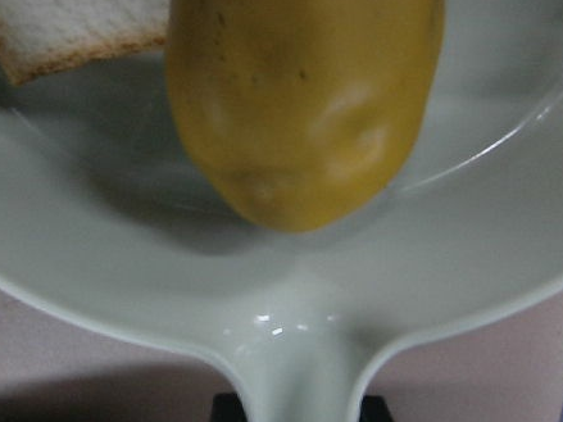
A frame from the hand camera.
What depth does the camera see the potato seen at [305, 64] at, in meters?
About 0.118 m

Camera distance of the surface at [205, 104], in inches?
About 4.9 in

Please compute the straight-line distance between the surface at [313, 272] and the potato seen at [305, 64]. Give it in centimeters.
About 6.8 cm

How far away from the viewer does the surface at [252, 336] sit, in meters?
About 0.153 m

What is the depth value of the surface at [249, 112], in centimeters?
About 12.2 cm

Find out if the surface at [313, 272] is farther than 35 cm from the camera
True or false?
False

